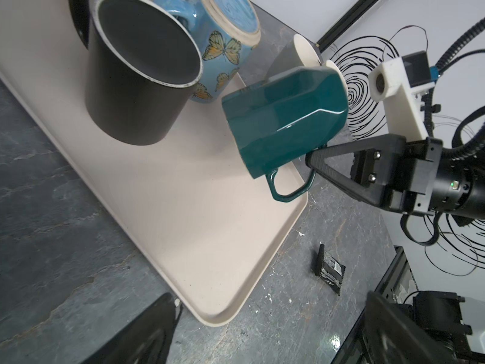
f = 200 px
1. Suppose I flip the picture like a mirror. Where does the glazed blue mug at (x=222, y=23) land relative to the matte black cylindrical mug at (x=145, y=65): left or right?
Left.
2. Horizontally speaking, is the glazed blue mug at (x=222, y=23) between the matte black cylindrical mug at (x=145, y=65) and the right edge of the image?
Yes.
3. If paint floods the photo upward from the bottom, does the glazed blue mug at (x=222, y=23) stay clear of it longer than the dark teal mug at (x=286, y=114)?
Yes.
